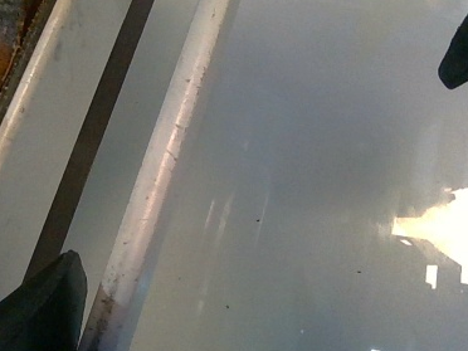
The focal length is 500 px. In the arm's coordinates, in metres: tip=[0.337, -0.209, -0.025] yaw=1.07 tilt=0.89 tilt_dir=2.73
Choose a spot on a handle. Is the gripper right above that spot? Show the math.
Handle: at (178, 113)
Going straight down, the gripper lands at: (284, 321)
Error right in the picture ≈ -0.023 m
Error up in the picture ≈ 0.029 m
Picture right, in the arm's axes = (cos(yaw), sin(yaw)) = (cos(1.07), sin(1.07)) = (0.480, 0.877)
Picture up, in the arm's axes = (-sin(yaw), cos(yaw)) = (-0.877, 0.480)
Move = error right · picture right + error up · picture up = -0.023 · (0.480, 0.877) + 0.029 · (-0.877, 0.480) = (-0.036, -0.006) m
Goal = tip + move = (0.337, -0.209) + (-0.036, -0.006) = (0.301, -0.215) m
Distance to move = √((-0.036)² + (-0.006)²) = 0.036 m
Lined up (within 0.02 m)? 0.036 ≥ 0.02, so no
